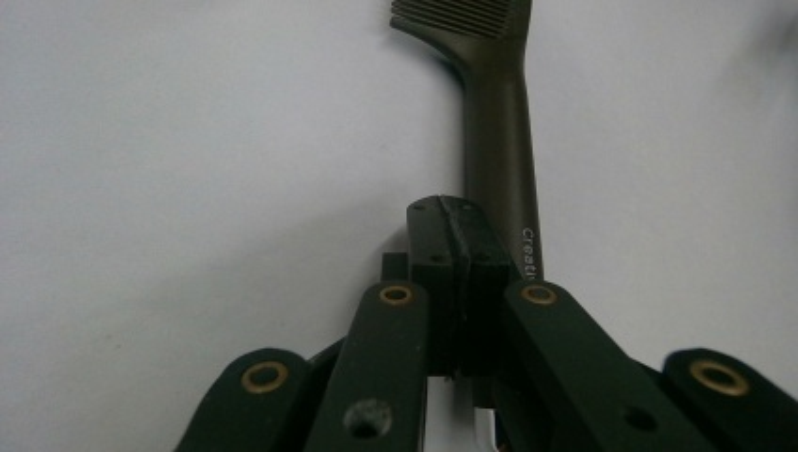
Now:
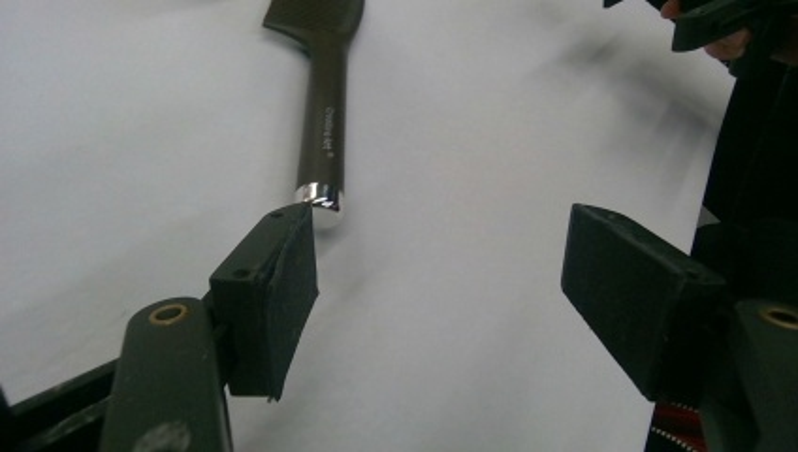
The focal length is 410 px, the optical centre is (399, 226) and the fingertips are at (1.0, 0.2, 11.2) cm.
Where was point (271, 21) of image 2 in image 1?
[402, 18]
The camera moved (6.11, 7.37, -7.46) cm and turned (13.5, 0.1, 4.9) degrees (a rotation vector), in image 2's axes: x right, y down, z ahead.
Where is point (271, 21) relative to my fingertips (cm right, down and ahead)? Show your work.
In image 1: (402, 18)
Lens distortion: small
Corrected for the turn = (402, 18) rotated by (-13.5, -0.1, -4.9) degrees = (389, 129)
Disparity in x = 389 − 271 = 118 px
Pixels from centre = 389 − 399 = -10 px
Depth = (focal length × move right − pixels from centre × move ahead) / disparity = (410 × 6.11 − (-10) × (-7.46)) / 118 = (2505.1 − 74.6) / 118 = 2430.5 / 118 = 20.6 cm
Right of the camera = (x − centre x) × depth / focal length = (271 − 399) × 20.6 / 410 = -6.4 cm
Down from the camera = (y − centre y) × depth / focal length = (21 − 226) × 20.6 / 410 = -10.3 cm
From the fingertips = (right, down, depth) − fingertips = (-6.4, -10.3, 20.6) − (1.0, 0.2, 11.2) = (-7.4, -10.5, 9.4) cm
Is that point where the fingertips would close? no
